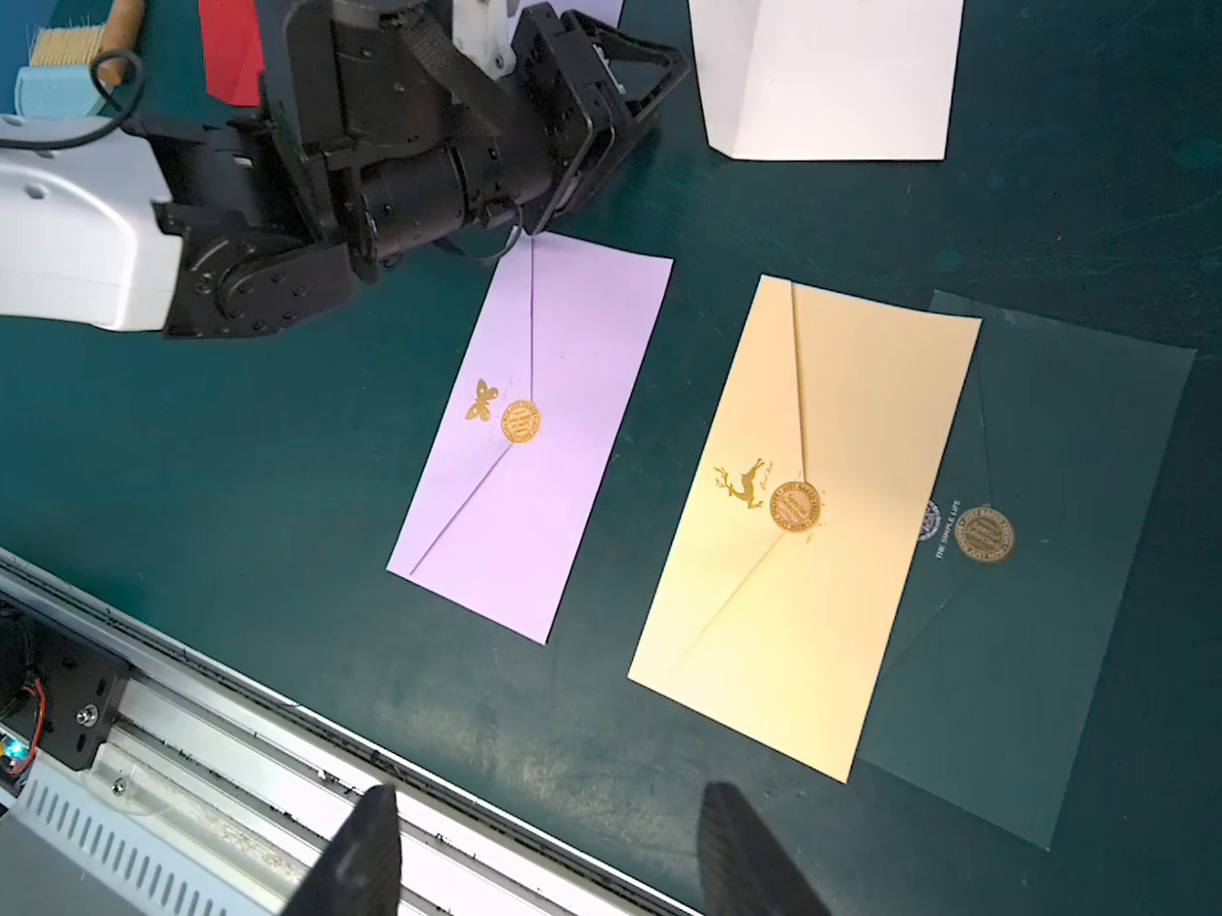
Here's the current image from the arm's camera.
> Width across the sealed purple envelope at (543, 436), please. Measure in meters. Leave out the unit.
0.108
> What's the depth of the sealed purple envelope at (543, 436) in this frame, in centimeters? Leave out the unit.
39.5
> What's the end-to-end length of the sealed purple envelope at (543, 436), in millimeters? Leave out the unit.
221
